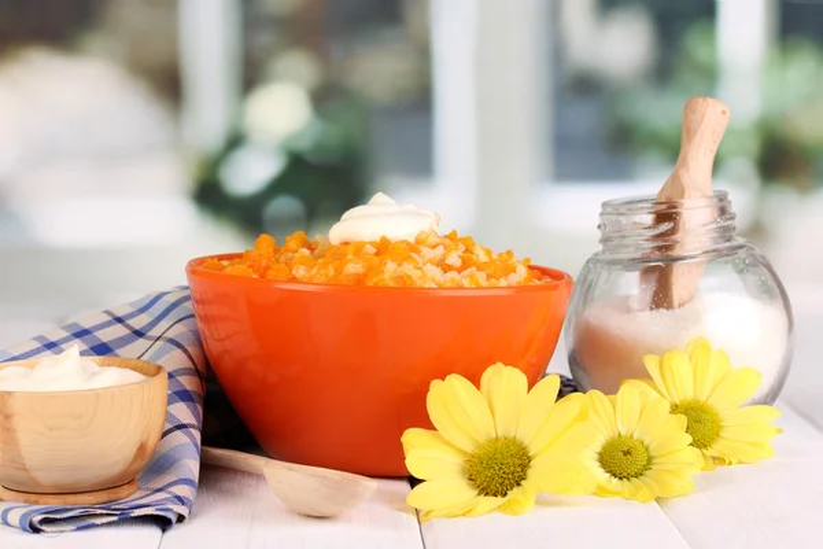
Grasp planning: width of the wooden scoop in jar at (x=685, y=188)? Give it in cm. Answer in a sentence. To grasp the wooden scoop in jar at (x=685, y=188), the gripper must open about 2.1 cm.
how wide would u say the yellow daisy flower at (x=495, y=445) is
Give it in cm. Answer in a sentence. The real-world width of the yellow daisy flower at (x=495, y=445) is close to 6.9 cm.
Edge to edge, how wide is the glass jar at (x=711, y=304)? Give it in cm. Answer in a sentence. The breadth of the glass jar at (x=711, y=304) is about 9.3 cm.
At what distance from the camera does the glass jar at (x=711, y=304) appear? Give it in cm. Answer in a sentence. The camera is separated from the glass jar at (x=711, y=304) by 73.0 cm.
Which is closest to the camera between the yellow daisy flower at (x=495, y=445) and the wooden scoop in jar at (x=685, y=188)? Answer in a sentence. Weighing the yellow daisy flower at (x=495, y=445) against the wooden scoop in jar at (x=685, y=188) for camera distance, the nearer is the yellow daisy flower.
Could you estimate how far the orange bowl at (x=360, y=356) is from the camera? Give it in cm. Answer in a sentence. Seen from the camera, the orange bowl at (x=360, y=356) lies at a depth of 65.9 cm.
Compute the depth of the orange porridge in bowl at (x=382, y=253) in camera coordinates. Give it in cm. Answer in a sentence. The camera is separated from the orange porridge in bowl at (x=382, y=253) by 67.6 cm.
